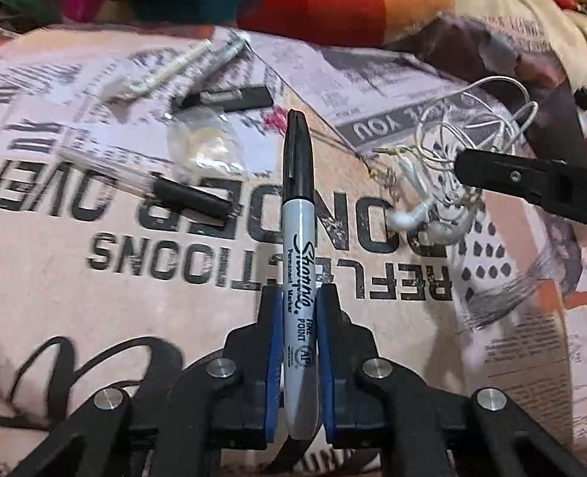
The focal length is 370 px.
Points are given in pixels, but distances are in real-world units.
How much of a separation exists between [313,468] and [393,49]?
1.356ft

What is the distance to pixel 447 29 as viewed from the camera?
1.138 ft

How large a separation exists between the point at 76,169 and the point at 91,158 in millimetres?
13

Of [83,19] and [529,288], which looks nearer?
[529,288]

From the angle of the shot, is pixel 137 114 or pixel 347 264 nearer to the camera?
pixel 347 264

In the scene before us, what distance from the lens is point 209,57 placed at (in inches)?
10.78

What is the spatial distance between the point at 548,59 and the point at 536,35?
0.042 metres

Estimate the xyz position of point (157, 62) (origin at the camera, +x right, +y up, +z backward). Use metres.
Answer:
(-0.116, 0.145, -0.269)

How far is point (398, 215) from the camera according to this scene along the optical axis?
22.7 cm

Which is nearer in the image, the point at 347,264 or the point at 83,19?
the point at 347,264

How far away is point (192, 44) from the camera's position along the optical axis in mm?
286

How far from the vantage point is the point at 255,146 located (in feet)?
0.777

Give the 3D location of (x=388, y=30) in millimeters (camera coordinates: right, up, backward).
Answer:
(109, 237, -364)

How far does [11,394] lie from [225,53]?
288mm

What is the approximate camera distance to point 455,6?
349 millimetres

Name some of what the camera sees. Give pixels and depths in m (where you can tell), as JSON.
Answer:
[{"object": "white tube", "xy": [175, 68], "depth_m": 0.260}, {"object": "flat black stick", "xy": [225, 97], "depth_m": 0.252}, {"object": "small clear plastic bag", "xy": [209, 143]}, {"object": "earbuds", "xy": [438, 218], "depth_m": 0.231}, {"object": "black cap", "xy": [155, 185], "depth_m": 0.199}, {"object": "black-capped Sharpie marker", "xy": [298, 261], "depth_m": 0.126}]

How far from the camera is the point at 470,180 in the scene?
16.5 centimetres

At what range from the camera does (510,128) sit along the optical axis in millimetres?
303
